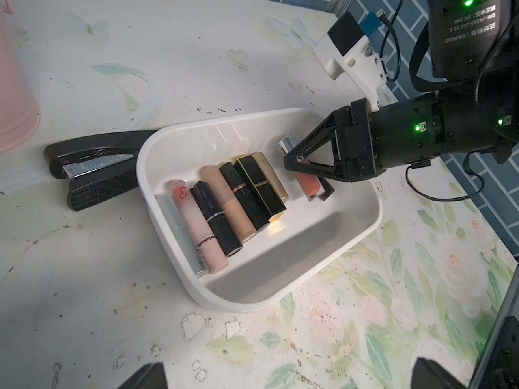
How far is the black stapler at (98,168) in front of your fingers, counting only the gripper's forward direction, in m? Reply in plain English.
The forward distance from the fingertips along the gripper's pointing direction to the black stapler at (98,168) is 0.152 m.

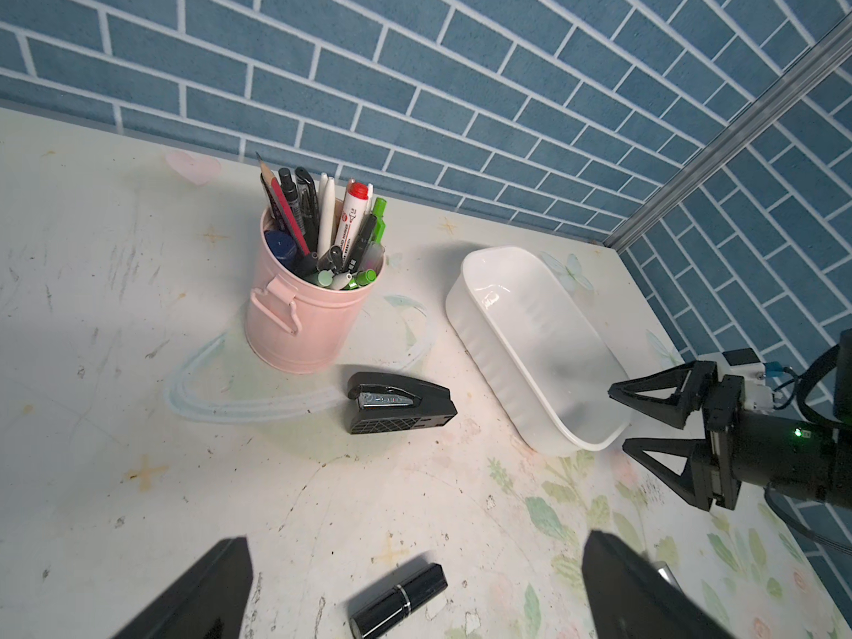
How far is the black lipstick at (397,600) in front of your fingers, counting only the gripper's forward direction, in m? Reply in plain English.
The forward distance from the fingertips along the gripper's pointing direction to the black lipstick at (397,600) is 0.095 m.

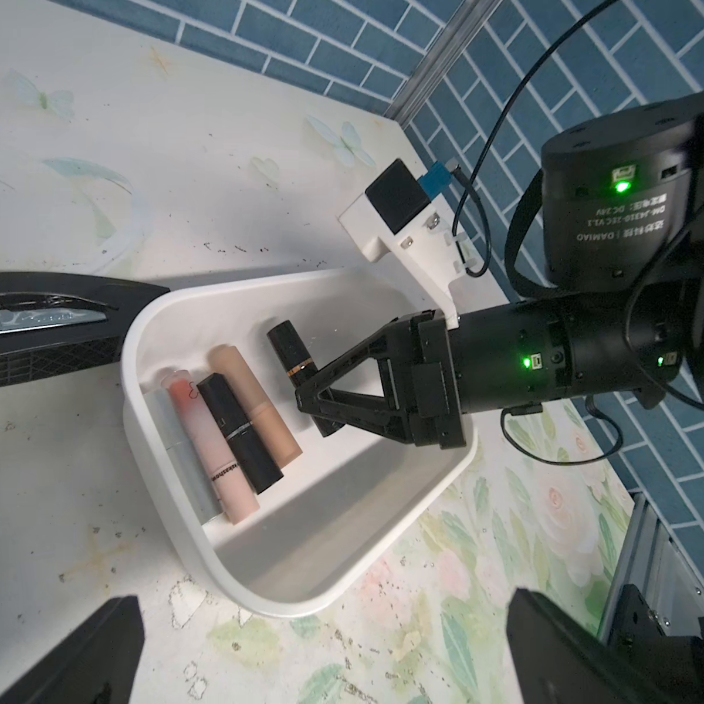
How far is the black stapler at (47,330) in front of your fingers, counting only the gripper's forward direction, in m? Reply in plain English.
The forward distance from the fingertips along the gripper's pointing direction to the black stapler at (47,330) is 0.126 m.

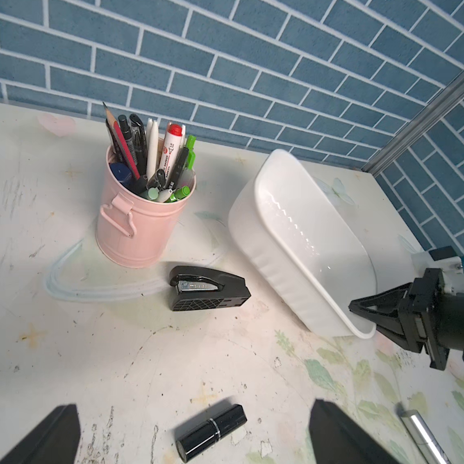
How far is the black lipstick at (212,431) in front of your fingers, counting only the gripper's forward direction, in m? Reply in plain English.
The forward distance from the fingertips along the gripper's pointing direction to the black lipstick at (212,431) is 0.105 m.

